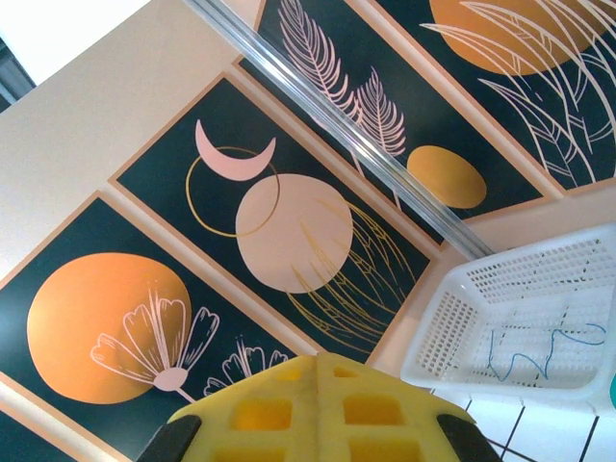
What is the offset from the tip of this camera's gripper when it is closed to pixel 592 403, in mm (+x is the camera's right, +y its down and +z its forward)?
(324, 159, 339)

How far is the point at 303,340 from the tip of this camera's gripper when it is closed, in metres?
0.693

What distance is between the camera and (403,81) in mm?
660

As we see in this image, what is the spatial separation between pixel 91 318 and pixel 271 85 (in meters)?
0.579

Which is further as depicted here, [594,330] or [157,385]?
[157,385]

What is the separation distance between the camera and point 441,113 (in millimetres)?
664

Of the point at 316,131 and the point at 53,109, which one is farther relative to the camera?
the point at 316,131

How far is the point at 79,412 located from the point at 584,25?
35.47 inches

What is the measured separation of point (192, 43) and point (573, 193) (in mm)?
770

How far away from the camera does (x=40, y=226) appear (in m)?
0.644

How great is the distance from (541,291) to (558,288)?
0.030 metres

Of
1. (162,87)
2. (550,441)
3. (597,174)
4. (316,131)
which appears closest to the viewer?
(550,441)

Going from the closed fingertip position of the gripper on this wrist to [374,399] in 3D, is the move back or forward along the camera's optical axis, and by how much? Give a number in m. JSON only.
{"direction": "back", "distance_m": 0.023}

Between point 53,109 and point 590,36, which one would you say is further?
point 53,109

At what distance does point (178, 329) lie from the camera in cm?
69.3

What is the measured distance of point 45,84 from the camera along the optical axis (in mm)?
678

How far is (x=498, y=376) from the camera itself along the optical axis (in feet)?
2.034

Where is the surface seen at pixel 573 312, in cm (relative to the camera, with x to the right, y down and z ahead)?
(41.4, 12.0, 58.7)

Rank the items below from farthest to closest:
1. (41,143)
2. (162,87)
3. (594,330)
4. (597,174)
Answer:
(162,87), (41,143), (597,174), (594,330)

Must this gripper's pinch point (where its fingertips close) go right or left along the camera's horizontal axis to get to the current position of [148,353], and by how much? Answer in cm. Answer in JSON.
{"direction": "left", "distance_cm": 28.4}

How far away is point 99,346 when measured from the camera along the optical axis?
2.127ft

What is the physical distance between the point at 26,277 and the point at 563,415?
0.835 m

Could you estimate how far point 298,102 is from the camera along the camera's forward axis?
830 millimetres

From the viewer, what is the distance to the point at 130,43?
739 mm

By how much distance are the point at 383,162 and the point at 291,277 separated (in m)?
0.330

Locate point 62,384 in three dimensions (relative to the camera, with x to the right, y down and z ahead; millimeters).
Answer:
(-407, 247, 623)

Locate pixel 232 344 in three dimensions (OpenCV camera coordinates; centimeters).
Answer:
(-14.3, 20.7, 72.0)
